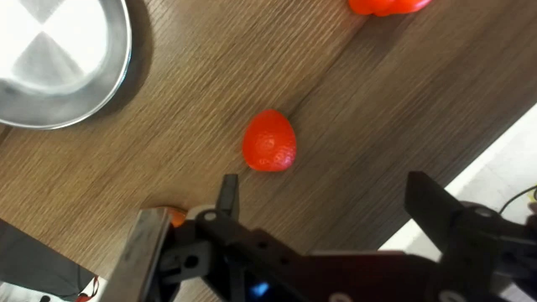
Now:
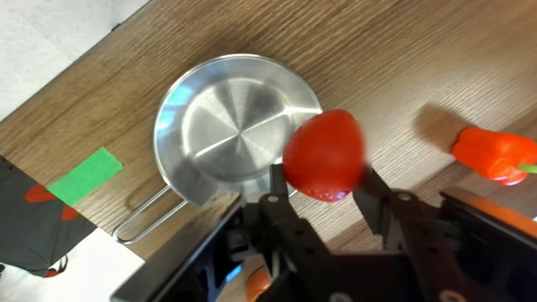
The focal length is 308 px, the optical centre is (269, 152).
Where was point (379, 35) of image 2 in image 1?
out of view
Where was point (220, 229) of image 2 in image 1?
on the gripper
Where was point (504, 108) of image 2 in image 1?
out of view
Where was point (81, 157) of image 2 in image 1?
out of view
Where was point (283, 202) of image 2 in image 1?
on the gripper
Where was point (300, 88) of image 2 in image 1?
out of view
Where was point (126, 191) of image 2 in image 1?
out of view
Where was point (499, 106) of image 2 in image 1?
out of view
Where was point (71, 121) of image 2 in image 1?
out of view
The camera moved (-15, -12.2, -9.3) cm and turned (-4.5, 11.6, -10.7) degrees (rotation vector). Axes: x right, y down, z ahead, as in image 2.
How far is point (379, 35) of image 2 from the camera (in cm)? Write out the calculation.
Same point in image 1: out of view, so can't triangulate
Estimated depth: about 25.4 cm
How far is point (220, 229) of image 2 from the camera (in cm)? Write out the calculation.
Same point in image 1: it moves with the camera, so can't triangulate
Estimated depth: about 10.7 cm
